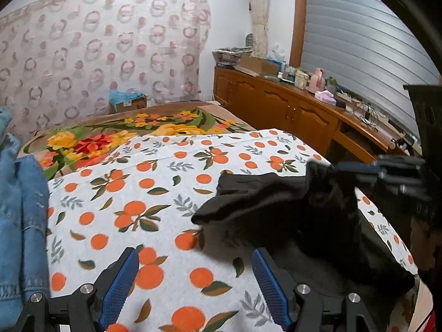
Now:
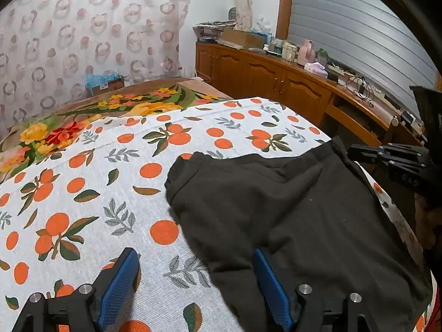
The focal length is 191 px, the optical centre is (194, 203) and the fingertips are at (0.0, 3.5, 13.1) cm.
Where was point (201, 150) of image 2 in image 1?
[236, 168]
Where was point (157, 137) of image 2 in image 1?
[205, 156]
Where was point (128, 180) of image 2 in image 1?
[189, 183]
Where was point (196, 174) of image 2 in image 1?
[238, 182]
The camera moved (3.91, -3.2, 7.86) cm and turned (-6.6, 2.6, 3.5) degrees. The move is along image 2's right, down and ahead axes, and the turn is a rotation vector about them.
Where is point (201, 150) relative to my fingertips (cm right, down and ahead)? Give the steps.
Match in image 1: (236, 168)
Lens distortion: too large to triangulate
Depth by eye: about 19.2 cm
Right of the camera: about 0.6 cm
Down from the camera: about -5.5 cm
Offset = (right, down, depth) - fingertips = (0.6, -5.5, 19.2) - (0.0, 3.5, 13.1) = (0.6, -9.0, 6.1) cm
Is that point where the fingertips would close? no
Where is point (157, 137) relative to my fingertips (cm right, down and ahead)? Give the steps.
Match in image 1: (205, 156)
Lens distortion: small
With the camera's turn undone = (205, 156) rotated by (6.6, -2.6, -3.5) degrees = (193, 132)
Shift in x = 193 - 157 = 36 px
Pixels from centre = 193 - 194 = -1 px
Depth = (focal length * move right - pixels from centre * move ahead) / shift = (191 * 3.91 - (-1) * 7.86) / 36 = (746.81 - (-7.86)) / 36 = 754.67 / 36 = 21.0 cm
Right of the camera: about -4.3 cm
Down from the camera: about -7.7 cm
Offset = (right, down, depth) - fingertips = (-4.3, -7.7, 21.0) - (0.0, 3.5, 13.1) = (-4.3, -11.2, 7.9) cm
Is that point where the fingertips would close? no
